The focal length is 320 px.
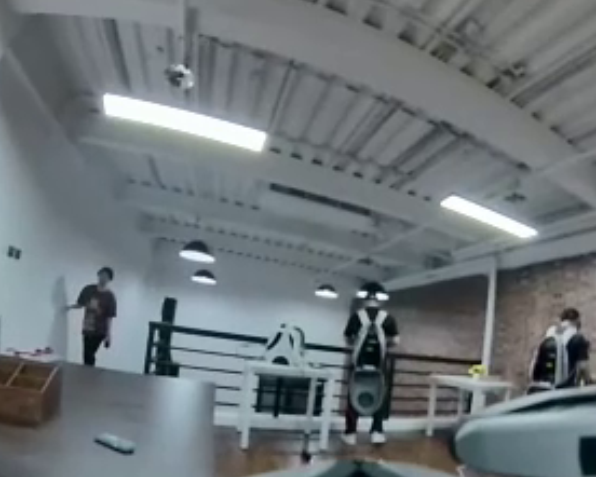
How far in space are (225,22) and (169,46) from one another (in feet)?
2.943

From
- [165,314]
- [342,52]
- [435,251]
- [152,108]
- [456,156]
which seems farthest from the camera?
[435,251]

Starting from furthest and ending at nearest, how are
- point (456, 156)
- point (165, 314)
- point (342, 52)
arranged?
1. point (165, 314)
2. point (456, 156)
3. point (342, 52)

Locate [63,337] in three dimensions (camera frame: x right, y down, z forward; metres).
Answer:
(-2.954, 1.087, 3.568)

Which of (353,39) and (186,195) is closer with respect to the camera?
(353,39)

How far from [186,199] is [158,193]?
456mm

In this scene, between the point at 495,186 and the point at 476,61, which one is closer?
the point at 476,61

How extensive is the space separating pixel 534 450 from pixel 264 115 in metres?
3.331

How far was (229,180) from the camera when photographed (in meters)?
4.576

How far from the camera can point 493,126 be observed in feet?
7.038

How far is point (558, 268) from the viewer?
10.879ft

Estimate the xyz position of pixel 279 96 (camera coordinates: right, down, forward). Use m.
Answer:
(-0.175, -1.246, 2.854)

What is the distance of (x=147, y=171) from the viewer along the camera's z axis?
467.0 centimetres

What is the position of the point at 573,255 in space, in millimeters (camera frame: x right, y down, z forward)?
(3326, 59, 3160)

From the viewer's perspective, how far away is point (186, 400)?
109.6 cm

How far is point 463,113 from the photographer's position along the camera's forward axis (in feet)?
6.861

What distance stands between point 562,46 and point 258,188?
151.08 inches

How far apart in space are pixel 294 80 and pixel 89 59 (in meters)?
1.778

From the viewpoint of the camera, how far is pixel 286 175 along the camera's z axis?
3665 millimetres

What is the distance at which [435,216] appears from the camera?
4022mm

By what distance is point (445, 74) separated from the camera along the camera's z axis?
81.68 inches

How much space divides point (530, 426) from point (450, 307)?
5.246 meters

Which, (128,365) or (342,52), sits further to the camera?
(128,365)
